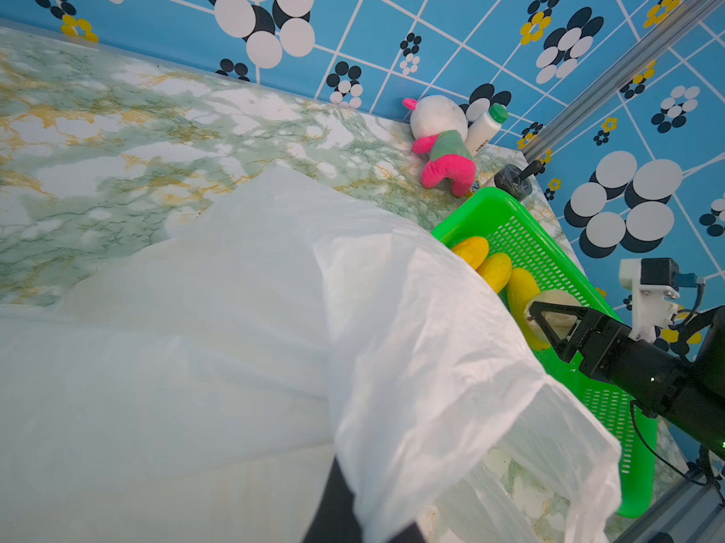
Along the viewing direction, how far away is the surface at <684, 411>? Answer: 28.6 cm.
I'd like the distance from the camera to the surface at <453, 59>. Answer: 55.0 cm.
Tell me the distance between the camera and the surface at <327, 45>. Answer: 47.8 cm.
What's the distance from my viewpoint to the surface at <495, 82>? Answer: 61.3 cm.
